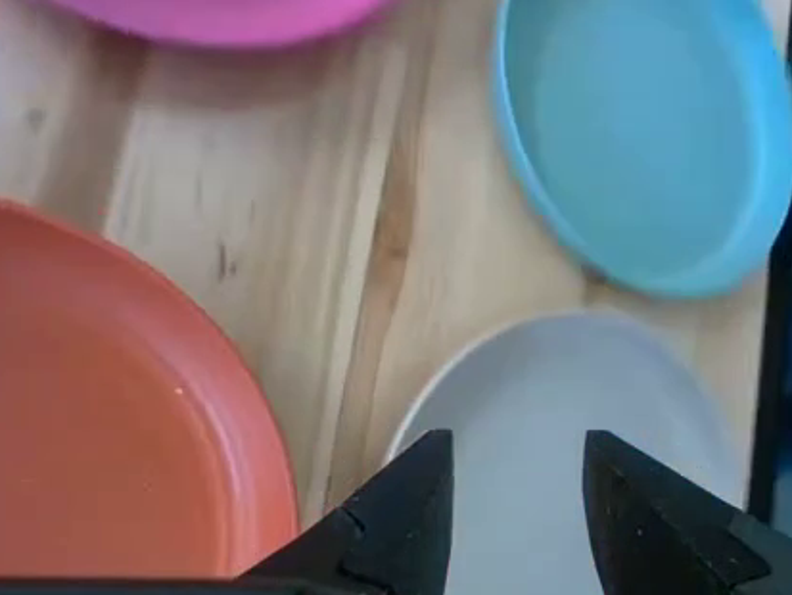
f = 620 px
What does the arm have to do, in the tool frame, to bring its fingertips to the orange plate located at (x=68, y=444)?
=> Left 5.2 inches, then down 1.4 inches, then forward 2.7 inches.
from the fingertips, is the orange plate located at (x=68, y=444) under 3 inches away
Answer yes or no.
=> No.
